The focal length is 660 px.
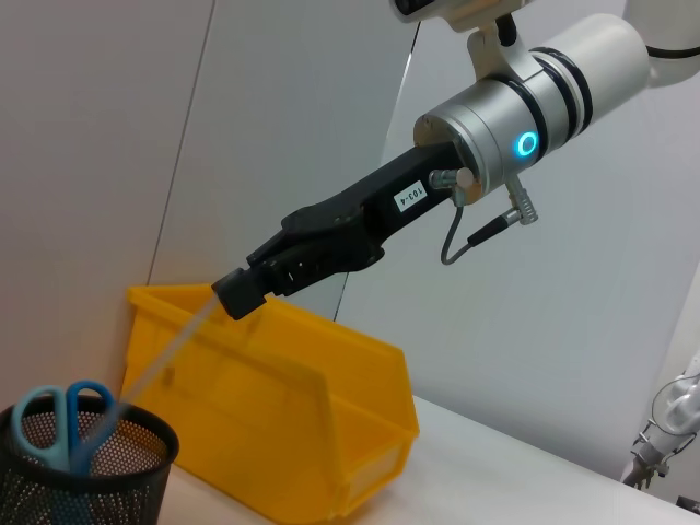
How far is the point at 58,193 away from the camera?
43.5 centimetres

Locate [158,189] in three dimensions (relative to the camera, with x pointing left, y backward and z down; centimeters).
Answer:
(14.2, -51.4, -5.8)

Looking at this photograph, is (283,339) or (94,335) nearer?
(94,335)

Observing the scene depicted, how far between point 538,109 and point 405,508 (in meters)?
0.336

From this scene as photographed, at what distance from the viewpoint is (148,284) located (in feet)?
1.767

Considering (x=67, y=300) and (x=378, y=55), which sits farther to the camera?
(x=378, y=55)

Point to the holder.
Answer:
(93, 475)

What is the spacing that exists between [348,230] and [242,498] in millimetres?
228

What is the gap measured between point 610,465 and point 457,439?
19.4cm

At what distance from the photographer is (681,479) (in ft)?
7.826

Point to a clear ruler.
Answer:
[183,336]

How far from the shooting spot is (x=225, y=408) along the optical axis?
48.2 centimetres

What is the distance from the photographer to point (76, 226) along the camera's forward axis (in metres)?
0.455

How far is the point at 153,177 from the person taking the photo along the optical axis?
0.506 meters

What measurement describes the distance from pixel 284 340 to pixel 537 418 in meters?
0.372

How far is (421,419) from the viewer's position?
2.506ft

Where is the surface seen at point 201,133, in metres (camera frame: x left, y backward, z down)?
(0.114, -0.540, -0.106)

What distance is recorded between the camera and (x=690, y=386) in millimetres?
1935
